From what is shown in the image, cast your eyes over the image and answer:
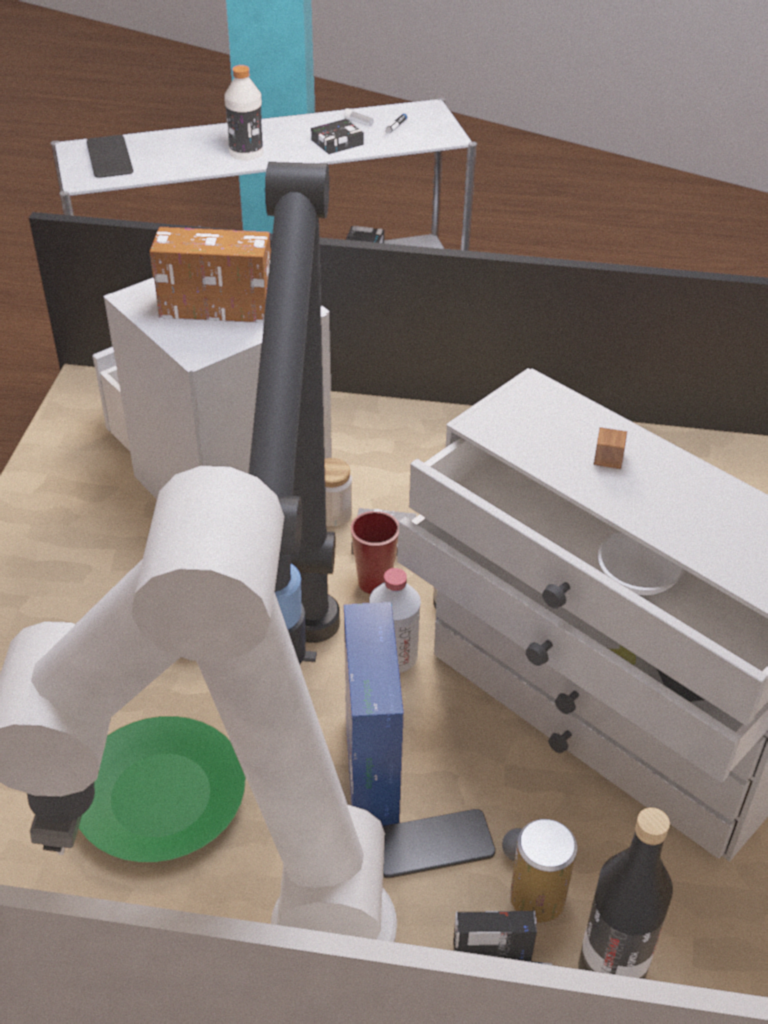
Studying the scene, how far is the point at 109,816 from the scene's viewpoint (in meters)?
1.537

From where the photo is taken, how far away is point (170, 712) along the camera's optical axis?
1.664 m

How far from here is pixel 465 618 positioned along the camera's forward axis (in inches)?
64.15

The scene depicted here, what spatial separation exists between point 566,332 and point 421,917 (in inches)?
39.14

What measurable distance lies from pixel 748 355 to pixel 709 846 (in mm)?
851

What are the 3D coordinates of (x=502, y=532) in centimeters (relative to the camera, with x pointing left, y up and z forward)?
(-13.1, -2.3, 137.3)

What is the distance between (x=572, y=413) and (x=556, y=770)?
1.532 ft

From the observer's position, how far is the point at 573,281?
196.0 centimetres

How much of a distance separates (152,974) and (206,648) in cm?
39.0

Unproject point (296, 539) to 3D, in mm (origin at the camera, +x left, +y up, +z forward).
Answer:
(83, -26, 1179)

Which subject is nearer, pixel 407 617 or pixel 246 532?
pixel 246 532

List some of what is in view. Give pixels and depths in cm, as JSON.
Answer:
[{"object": "plate", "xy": [163, 789], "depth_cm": 157.0}, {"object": "bottle", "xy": [629, 904], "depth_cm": 124.7}]

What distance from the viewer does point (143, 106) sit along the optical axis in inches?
186.38

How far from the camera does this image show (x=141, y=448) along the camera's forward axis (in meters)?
1.929

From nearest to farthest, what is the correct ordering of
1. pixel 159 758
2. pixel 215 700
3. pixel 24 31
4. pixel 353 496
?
pixel 215 700, pixel 159 758, pixel 353 496, pixel 24 31

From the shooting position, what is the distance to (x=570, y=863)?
1.371 meters

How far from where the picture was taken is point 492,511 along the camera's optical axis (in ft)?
4.505

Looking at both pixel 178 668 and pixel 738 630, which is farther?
pixel 178 668
